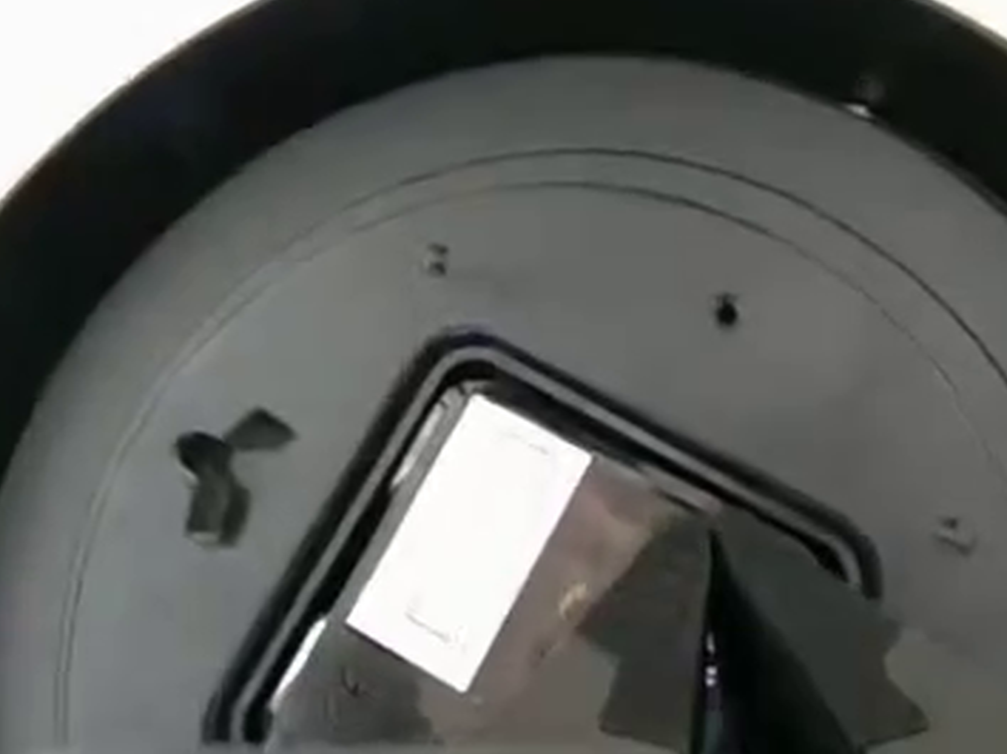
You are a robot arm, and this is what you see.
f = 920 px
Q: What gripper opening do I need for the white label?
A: Approx. 2.0cm.
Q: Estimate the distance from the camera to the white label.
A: Approx. 12.5cm.
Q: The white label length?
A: Approx. 3.6cm.
